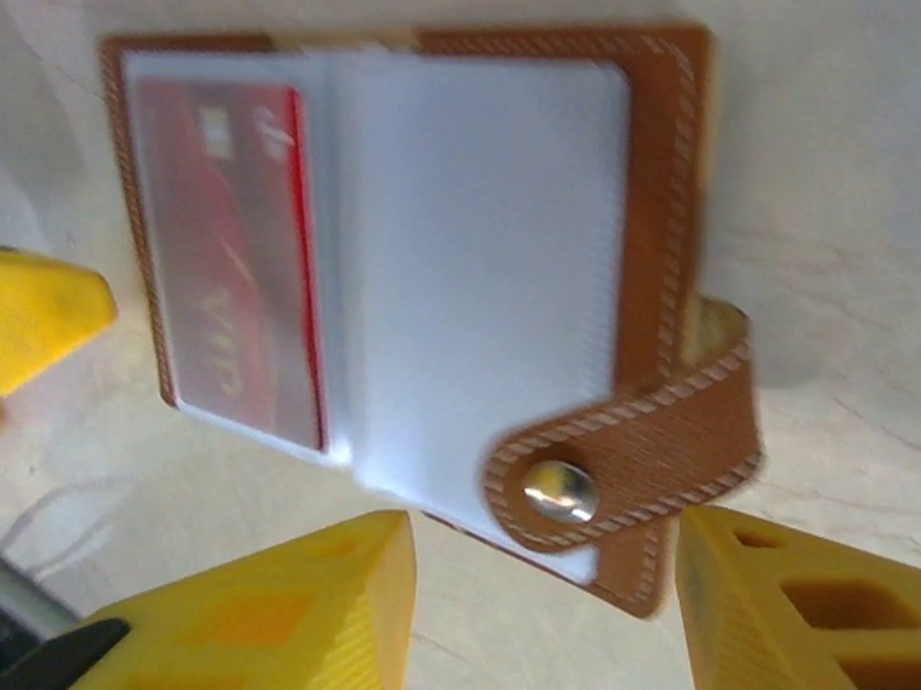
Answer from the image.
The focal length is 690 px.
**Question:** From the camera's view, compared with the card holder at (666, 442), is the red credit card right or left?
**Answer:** left

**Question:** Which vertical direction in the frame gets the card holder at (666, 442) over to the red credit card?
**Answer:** up

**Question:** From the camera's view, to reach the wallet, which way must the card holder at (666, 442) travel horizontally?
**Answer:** left

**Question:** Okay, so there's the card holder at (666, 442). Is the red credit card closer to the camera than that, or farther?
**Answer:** farther

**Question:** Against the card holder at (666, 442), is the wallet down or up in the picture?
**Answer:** up

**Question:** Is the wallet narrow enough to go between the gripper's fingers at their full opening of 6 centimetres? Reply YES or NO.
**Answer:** NO

